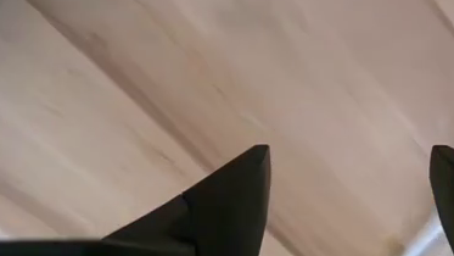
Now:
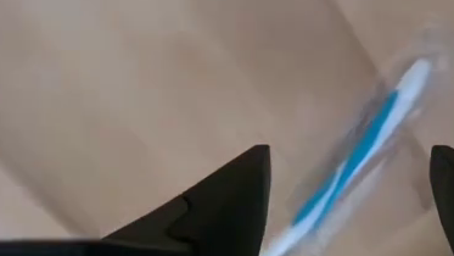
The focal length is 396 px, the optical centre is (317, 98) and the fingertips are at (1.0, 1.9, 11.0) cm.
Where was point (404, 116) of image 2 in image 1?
out of view
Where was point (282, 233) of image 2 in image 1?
[428, 226]
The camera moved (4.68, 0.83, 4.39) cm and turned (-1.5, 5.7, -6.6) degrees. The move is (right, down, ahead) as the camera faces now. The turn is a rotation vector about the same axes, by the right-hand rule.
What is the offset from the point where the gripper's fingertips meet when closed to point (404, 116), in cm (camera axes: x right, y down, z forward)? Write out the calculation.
Same point in image 1: out of view, so can't triangulate
Depth ≈ 16.8 cm
Right of the camera = (x - centre x) · depth / focal length = (404 - 317) · 16.8 / 396 = 3.7 cm
Down from the camera = (y - centre y) · depth / focal length = (116 - 98) · 16.8 / 396 = 0.8 cm
Offset = (right, down, depth) - fingertips = (3.7, 0.8, 16.8) - (1.0, 1.9, 11.0) = (2.7, -1.1, 5.8) cm
Is that point where the fingertips would close? no
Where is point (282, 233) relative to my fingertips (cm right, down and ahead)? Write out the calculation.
Same point in image 1: (428, 226)
Lens distortion: small
Corrected for the turn = (428, 226) rotated by (1.5, -5.7, 6.6) degrees = (372, 221)
Disparity in x = 372 - 282 = 90 px
Pixels from centre = 372 - 317 = 55 px
Depth = (focal length · move right - pixels from centre · move ahead) / disparity = (396 · 4.68 - 55 · 4.39) / 90 = (1853.28 - 241.45) / 90 = 1611.83 / 90 = 17.9 cm
Right of the camera = (x - centre x) · depth / focal length = (282 - 317) · 17.9 / 396 = -1.6 cm
Down from the camera = (y - centre y) · depth / focal length = (233 - 98) · 17.9 / 396 = 6.1 cm
Offset = (right, down, depth) - fingertips = (-1.6, 6.1, 17.9) - (1.0, 1.9, 11.0) = (-2.6, 4.2, 6.9) cm
Is that point where the fingertips would close? no
